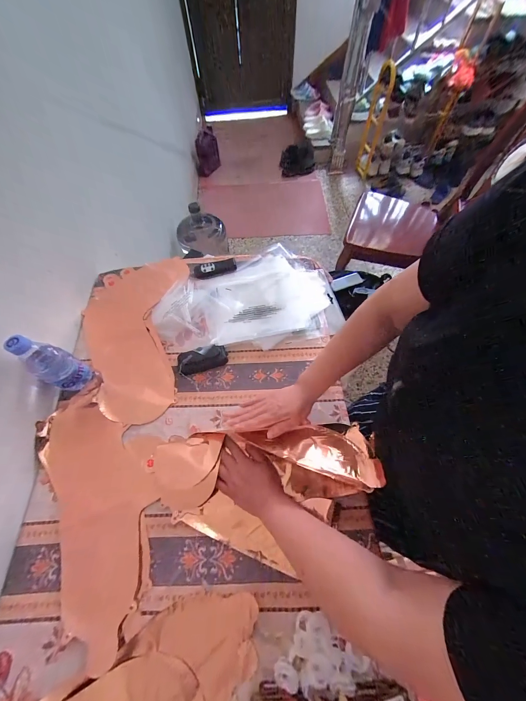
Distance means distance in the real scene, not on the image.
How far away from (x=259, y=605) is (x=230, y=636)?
0.168 feet

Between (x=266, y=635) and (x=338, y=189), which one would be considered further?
(x=338, y=189)

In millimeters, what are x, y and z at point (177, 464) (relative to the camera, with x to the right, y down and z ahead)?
(-153, 204, 446)

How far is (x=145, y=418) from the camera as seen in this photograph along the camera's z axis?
0.502m

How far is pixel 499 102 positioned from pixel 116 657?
2.828 m

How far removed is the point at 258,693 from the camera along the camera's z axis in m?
0.328

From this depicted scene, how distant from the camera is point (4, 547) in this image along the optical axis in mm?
507

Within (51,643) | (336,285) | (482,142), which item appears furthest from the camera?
(482,142)

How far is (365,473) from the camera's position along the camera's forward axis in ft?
1.253

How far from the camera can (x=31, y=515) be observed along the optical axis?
1.418 feet

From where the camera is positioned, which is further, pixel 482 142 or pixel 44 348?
pixel 482 142

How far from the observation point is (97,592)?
380 mm

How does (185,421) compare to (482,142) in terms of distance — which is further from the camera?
(482,142)

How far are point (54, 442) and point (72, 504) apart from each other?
122mm

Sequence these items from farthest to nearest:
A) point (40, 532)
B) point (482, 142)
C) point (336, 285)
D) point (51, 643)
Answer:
point (482, 142)
point (336, 285)
point (40, 532)
point (51, 643)

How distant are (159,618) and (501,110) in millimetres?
2779

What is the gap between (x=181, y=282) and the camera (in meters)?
0.641

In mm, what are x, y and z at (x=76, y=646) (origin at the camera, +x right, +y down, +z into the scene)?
(-263, 416, 351)

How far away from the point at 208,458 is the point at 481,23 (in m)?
2.499

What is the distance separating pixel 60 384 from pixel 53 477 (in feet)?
0.557

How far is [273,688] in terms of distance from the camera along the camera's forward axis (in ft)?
1.079

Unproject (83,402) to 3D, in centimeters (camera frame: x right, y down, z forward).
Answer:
(-37.5, 11.0, 52.2)

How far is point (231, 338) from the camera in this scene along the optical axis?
56.5cm
